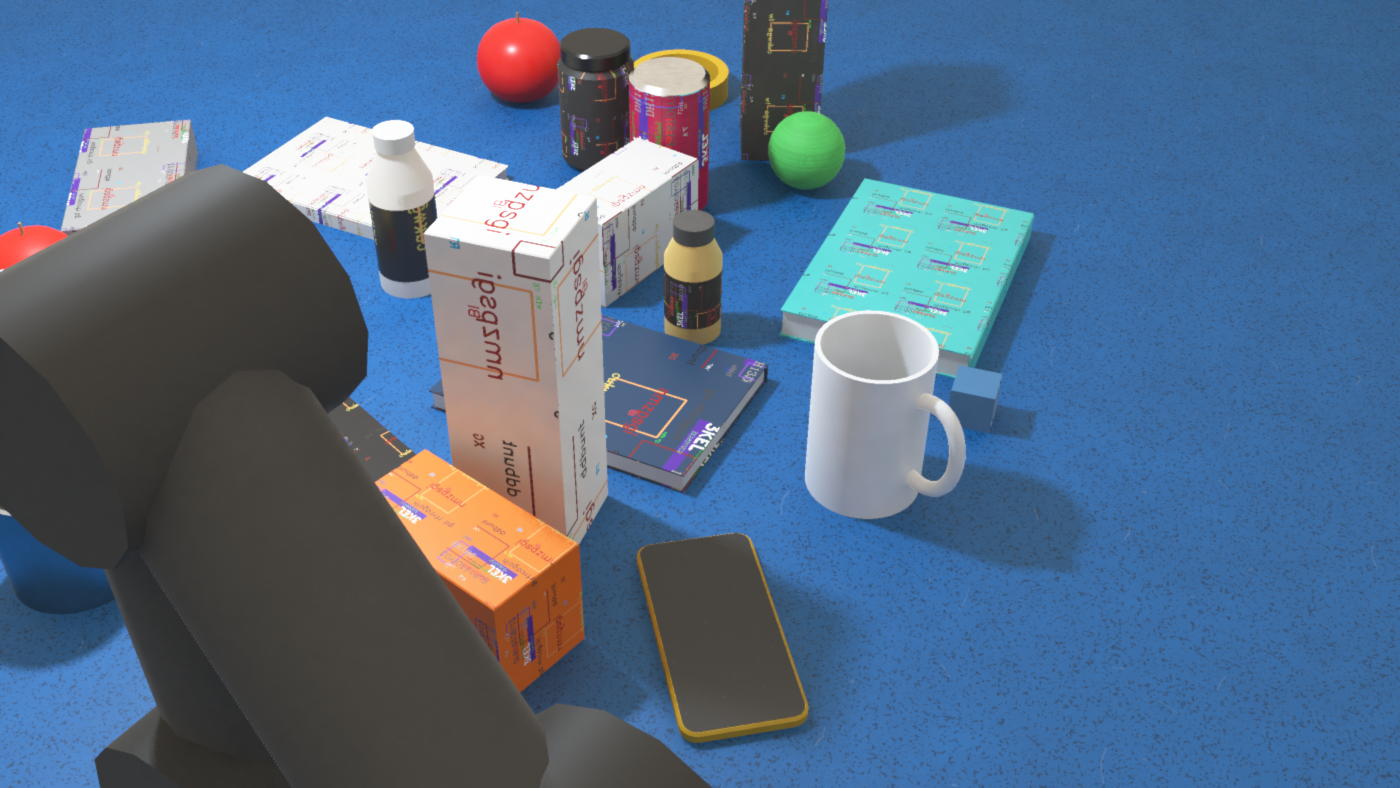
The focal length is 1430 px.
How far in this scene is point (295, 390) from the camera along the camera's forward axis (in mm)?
492

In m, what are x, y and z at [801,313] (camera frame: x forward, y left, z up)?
(1.066, -0.076, 0.060)

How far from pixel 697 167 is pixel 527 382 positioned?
391mm

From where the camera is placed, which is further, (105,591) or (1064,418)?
(1064,418)

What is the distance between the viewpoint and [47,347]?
1.440 feet

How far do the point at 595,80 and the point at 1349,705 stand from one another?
75.1 cm

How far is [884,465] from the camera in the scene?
35.39 inches

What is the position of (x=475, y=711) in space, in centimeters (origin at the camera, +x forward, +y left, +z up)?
(45.8, 7.2, -10.2)

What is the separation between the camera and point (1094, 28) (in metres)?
1.531

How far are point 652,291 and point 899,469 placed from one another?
30.5cm

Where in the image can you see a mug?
(875, 416)

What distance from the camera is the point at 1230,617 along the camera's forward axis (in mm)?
862

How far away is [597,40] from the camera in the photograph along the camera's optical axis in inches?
48.30

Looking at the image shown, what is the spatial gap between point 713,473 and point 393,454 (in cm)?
21.3

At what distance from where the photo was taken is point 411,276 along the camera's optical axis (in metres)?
1.105

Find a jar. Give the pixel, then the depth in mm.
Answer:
(594, 95), 1220 mm

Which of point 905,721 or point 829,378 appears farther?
point 829,378

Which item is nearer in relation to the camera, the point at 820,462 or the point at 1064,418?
the point at 820,462

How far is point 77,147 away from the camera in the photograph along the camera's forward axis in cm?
129.9
